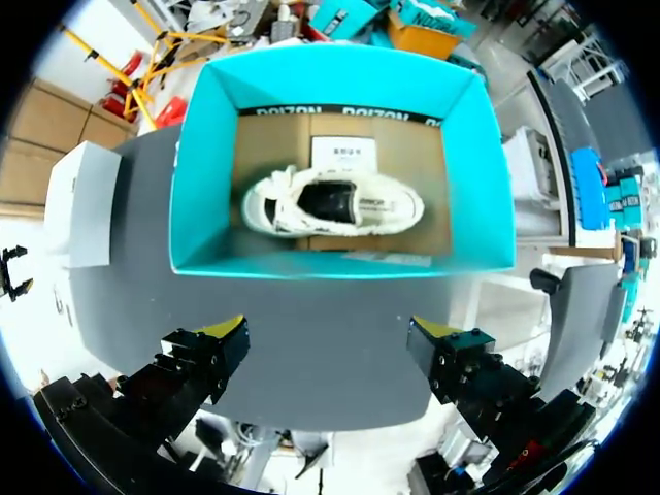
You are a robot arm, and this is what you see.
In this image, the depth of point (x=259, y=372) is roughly 35.0 cm.
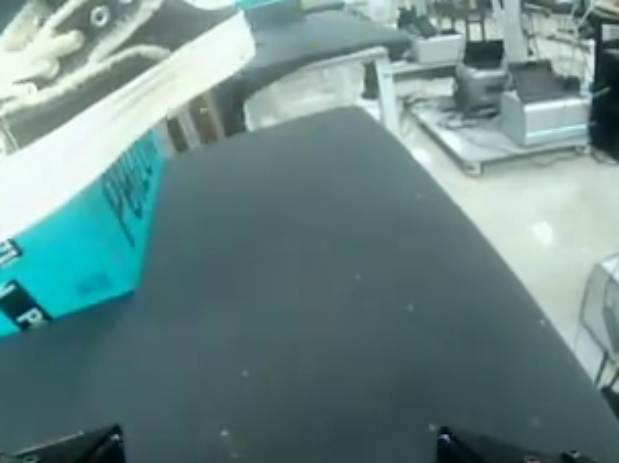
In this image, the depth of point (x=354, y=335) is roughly 36.2 cm.
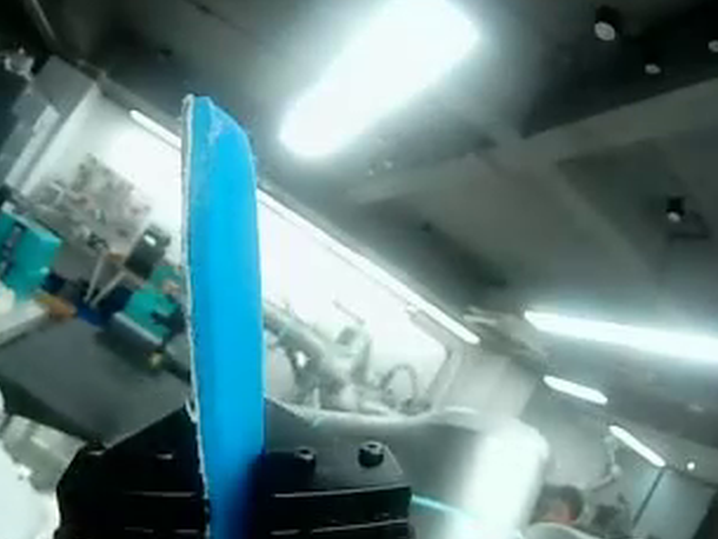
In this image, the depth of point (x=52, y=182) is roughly 507.8 cm.
